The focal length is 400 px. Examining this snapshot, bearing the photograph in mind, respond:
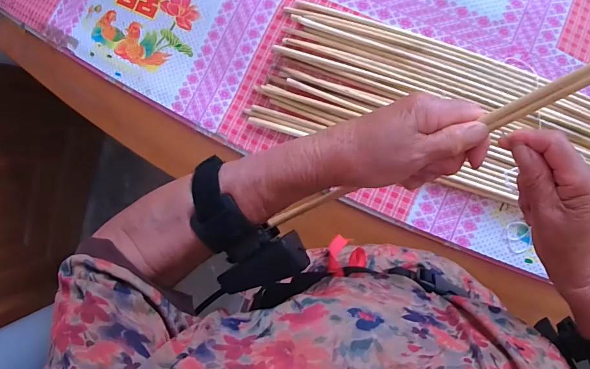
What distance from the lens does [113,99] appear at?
636 mm

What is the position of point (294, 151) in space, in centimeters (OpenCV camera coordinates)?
(-0.1, -2.2, 26.8)

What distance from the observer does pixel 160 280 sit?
28.2 centimetres

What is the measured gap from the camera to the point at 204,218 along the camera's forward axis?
272 millimetres

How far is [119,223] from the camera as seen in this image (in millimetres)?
284

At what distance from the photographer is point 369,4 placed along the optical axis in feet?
1.647

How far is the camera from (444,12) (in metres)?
0.476

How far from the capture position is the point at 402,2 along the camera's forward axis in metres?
0.489

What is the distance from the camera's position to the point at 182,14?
579mm

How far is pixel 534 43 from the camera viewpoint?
1.462ft

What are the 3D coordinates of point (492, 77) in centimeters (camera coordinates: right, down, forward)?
(25.6, -14.0, 46.6)
